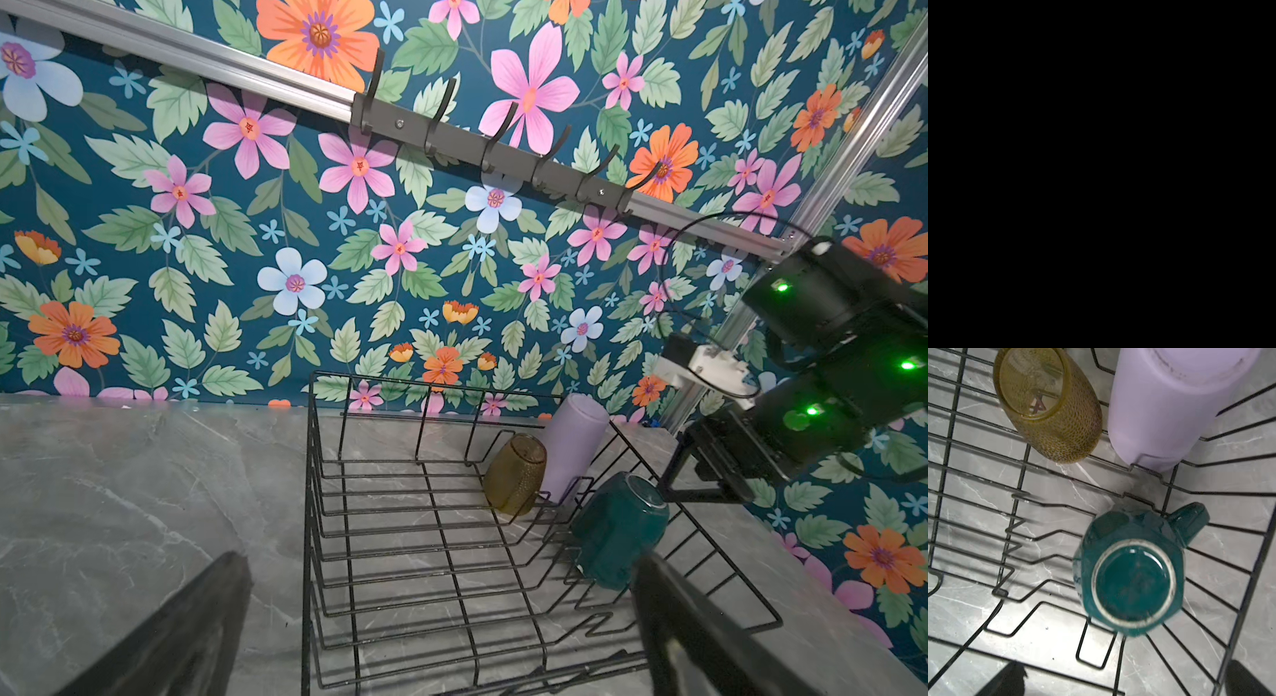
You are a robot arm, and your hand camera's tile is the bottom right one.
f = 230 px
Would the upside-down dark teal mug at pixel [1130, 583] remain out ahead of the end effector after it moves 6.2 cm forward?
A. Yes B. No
B. No
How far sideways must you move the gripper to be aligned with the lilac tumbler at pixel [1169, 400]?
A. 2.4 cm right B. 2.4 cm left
A. 2.4 cm right
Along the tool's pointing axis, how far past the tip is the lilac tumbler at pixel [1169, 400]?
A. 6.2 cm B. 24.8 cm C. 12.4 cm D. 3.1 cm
A. 6.2 cm
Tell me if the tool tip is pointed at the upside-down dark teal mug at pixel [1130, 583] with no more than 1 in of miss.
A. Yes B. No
A. Yes
